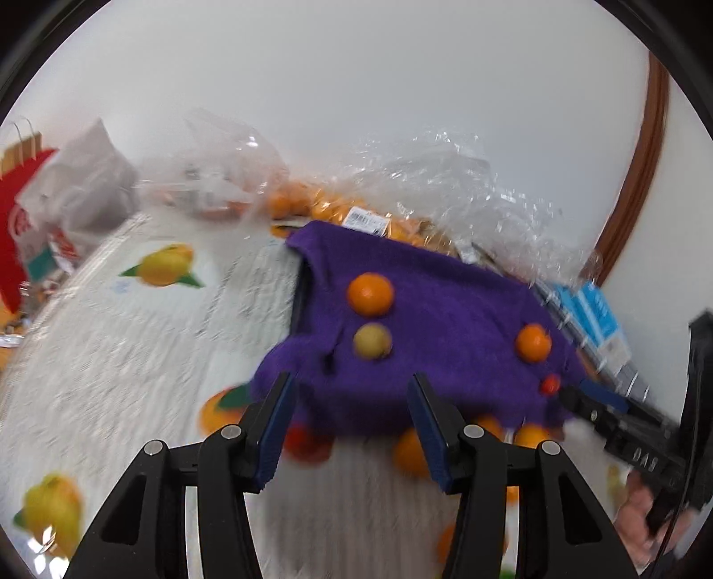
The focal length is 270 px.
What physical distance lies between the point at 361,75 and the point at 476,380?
1.443 feet

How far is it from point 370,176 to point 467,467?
1.346ft

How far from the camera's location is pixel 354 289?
0.755 feet

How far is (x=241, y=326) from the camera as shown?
0.643 ft

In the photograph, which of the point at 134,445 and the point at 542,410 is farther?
the point at 542,410

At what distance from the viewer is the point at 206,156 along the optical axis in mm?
196

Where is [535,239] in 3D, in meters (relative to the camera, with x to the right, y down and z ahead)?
(0.368, -0.139, 0.441)

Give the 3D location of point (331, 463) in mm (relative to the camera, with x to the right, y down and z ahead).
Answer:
(-11, 89, 140)

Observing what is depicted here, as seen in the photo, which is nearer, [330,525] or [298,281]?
[330,525]

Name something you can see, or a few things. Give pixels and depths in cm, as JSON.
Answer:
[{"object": "red fruit", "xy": [551, 384], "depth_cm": 21.7}, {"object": "yellow-green fruit", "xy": [372, 341], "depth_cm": 19.0}, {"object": "fruit-print white cloth", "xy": [133, 333], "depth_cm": 15.5}]

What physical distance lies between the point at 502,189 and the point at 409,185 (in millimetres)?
171

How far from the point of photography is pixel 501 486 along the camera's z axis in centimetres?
5.0

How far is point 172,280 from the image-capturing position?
0.676ft

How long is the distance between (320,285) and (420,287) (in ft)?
0.445

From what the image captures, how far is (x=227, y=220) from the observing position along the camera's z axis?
0.983ft

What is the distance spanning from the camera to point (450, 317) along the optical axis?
0.279 meters

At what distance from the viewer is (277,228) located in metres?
0.322

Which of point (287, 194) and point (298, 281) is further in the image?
point (287, 194)
